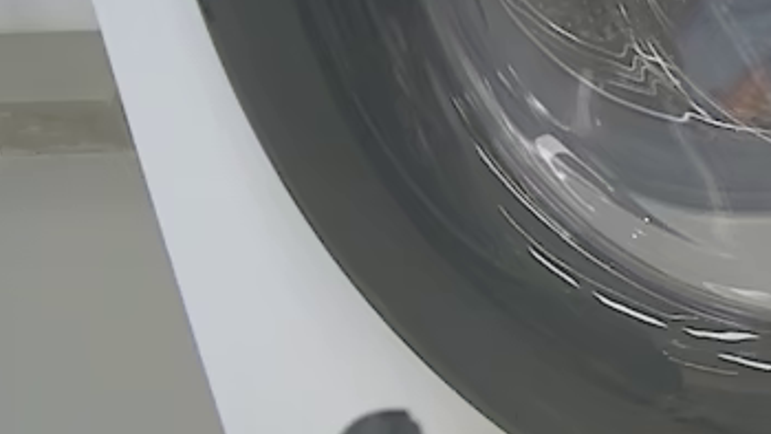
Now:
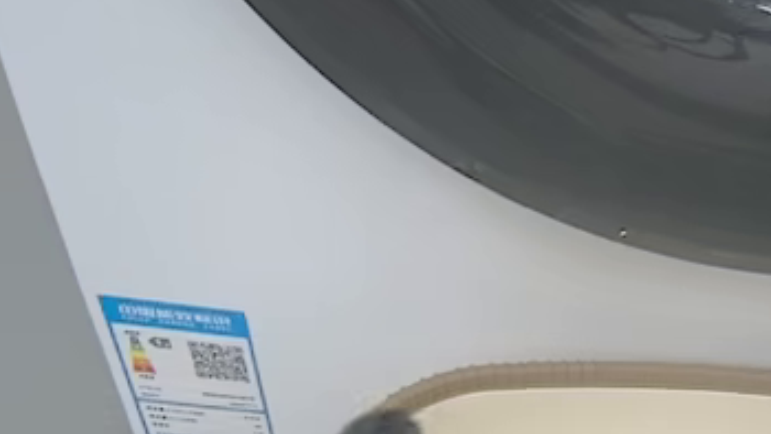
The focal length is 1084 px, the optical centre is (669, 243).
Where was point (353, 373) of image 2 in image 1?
out of view
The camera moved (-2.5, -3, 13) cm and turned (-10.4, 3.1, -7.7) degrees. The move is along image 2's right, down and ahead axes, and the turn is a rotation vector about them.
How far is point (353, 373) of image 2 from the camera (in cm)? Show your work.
In image 1: out of view, so can't triangulate
Estimated depth ≈ 49.6 cm
